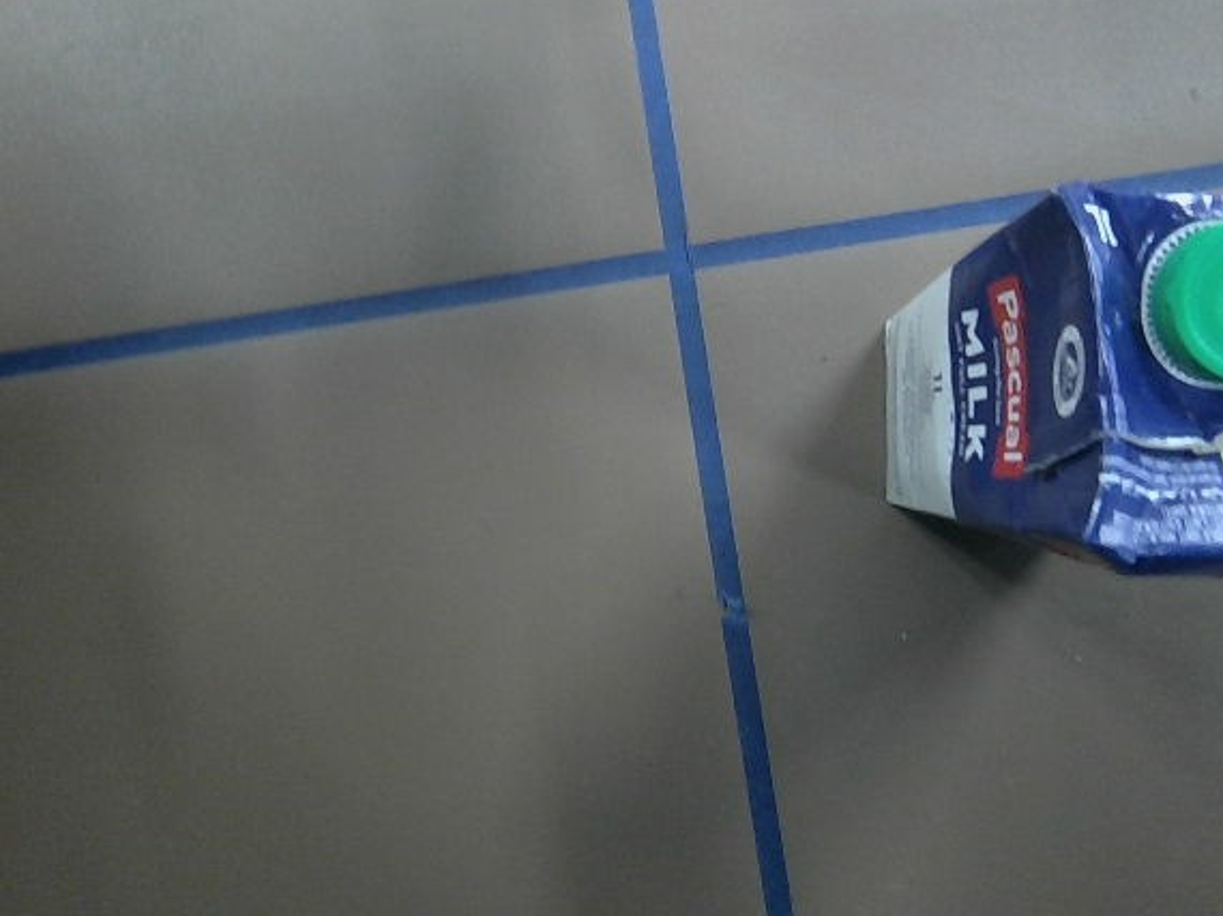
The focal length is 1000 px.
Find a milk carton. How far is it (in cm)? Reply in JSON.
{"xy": [1131, 385], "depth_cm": 18.6}
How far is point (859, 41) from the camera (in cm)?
38.6
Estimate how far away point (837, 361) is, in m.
0.380
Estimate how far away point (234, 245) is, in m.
0.388
